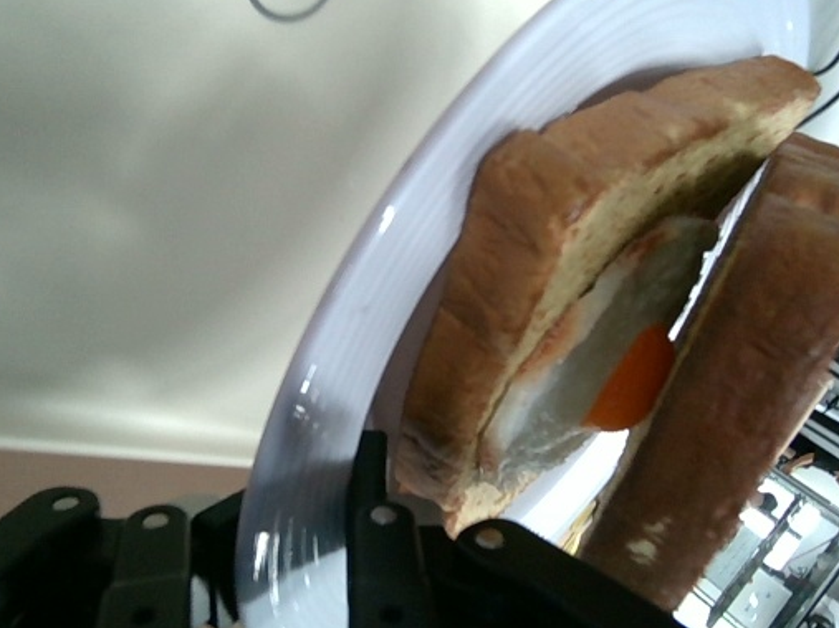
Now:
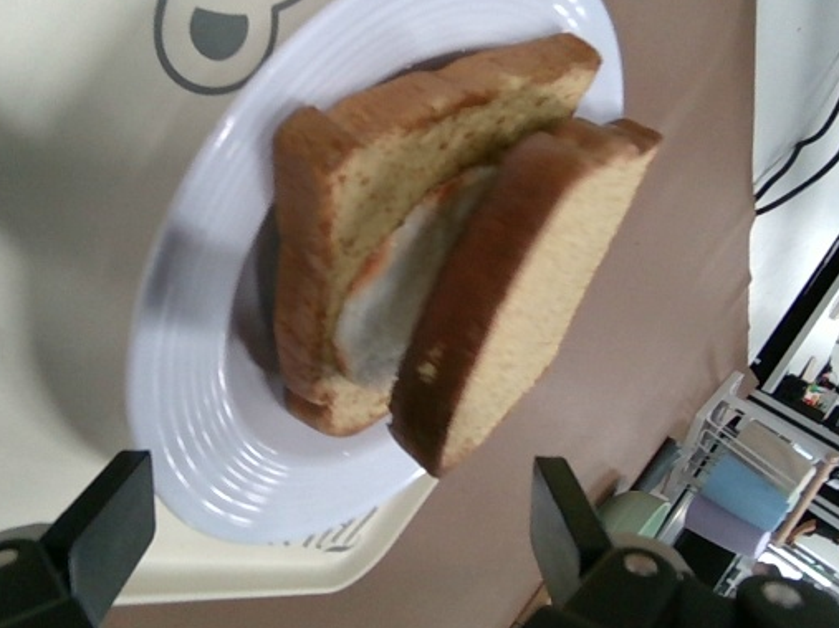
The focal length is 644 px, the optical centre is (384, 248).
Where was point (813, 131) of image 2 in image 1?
[825, 62]
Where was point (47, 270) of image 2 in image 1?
[155, 172]
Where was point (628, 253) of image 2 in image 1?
hidden
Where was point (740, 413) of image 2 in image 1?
hidden
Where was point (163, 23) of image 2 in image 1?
out of view
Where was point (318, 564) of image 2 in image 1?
hidden
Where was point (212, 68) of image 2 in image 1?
out of view
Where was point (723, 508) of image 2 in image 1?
hidden
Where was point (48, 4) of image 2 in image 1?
out of view
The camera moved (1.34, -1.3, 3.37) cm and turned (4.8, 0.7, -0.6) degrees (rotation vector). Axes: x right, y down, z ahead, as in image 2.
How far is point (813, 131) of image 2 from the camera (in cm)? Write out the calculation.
Same point in image 1: (825, 62)
Lens distortion: small
Corrected for the turn = (825, 62) rotated by (-4.8, -0.7, 0.6) degrees = (807, 125)
Parallax in x = 807 - 813 = -6 px, too small to triangulate
Depth by eye ≈ 69.6 cm
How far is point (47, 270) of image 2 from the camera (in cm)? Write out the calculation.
Same point in image 1: (155, 172)
Lens distortion: small
Corrected for the turn = (155, 172) rotated by (-4.8, -0.7, 0.6) degrees = (148, 224)
Parallax in x = 148 - 47 = 101 px
Pixels from centre = 148 - 384 = -236 px
Depth = (focal length × move right - pixels from centre × move ahead) / parallax = (644 × 1.34 - (-236) × 3.37) / 101 = (862.96 - (-795.32)) / 101 = 1658.28 / 101 = 16.4 cm
